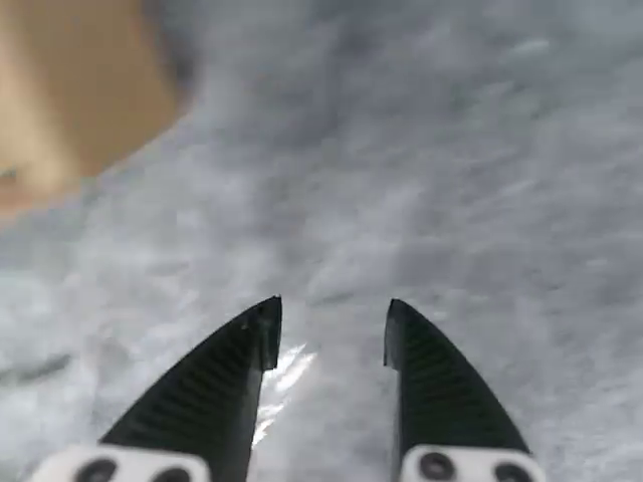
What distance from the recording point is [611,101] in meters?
0.11

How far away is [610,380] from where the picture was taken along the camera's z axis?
0.507 ft

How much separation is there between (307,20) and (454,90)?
3.9cm

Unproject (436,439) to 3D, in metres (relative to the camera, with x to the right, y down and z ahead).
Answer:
(0.019, 0.036, 0.082)

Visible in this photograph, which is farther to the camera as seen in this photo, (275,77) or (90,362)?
(90,362)

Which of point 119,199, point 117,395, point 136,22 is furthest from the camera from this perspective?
point 117,395

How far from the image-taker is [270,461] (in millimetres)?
176

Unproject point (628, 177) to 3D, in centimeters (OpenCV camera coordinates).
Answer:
(8.0, -1.7, 12.2)

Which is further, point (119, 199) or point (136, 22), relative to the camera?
point (119, 199)

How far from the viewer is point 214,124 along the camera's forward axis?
0.12 m

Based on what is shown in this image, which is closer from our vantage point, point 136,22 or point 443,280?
point 136,22

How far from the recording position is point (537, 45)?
0.11 metres

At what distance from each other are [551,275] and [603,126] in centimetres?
4.5

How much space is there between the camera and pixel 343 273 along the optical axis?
13.8 cm

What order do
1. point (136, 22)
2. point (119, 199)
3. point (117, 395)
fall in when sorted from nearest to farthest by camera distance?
point (136, 22)
point (119, 199)
point (117, 395)

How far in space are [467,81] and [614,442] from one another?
145 millimetres

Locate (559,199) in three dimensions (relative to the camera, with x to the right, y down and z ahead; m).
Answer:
(0.063, -0.012, 0.126)

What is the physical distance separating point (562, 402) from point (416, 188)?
97 mm

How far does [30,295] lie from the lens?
5.62 inches

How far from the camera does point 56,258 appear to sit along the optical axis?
5.39 inches

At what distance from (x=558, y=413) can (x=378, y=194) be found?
0.11m

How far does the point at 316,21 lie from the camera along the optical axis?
107 mm

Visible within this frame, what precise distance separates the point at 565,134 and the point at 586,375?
0.280ft
